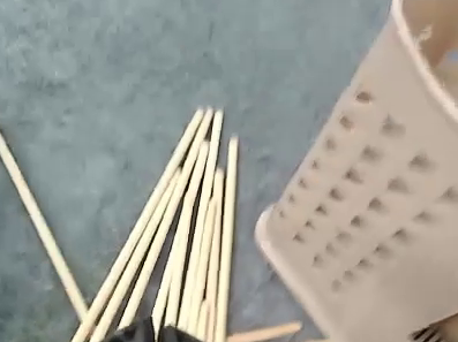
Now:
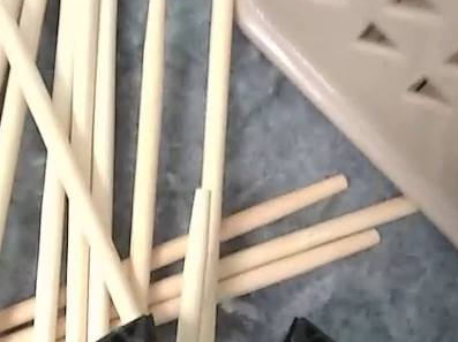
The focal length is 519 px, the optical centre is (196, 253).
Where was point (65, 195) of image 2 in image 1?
[165, 306]
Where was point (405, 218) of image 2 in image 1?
out of view
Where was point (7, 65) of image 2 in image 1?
[148, 243]
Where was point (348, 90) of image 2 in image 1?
[305, 284]
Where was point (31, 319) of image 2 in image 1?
out of view
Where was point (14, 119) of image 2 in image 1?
[149, 267]
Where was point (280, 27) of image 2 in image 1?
[278, 251]
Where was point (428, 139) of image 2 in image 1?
[337, 311]
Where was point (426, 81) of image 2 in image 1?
[335, 284]
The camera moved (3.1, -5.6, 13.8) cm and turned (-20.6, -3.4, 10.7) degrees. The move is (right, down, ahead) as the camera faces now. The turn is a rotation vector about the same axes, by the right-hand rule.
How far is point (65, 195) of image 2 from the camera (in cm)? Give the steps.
Same point in image 1: (165, 306)
Lens distortion: small
Without the rotation = (165, 306) rotated by (20.6, 3.4, -10.7) degrees = (188, 119)
Shift in x = 188 - 65 = 123 px
Pixels from centre = 188 - 196 = -8 px
Depth = (focal length * move right - pixels from centre * move ahead) / shift = (519 * 3.1 - (-8) * 13.8) / 123 = (1608.9 - (-110.4)) / 123 = 1719.3 / 123 = 14.0 cm
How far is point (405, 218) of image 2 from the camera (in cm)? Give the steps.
Same point in image 1: out of view, so can't triangulate
Estimated depth ≈ 15.1 cm
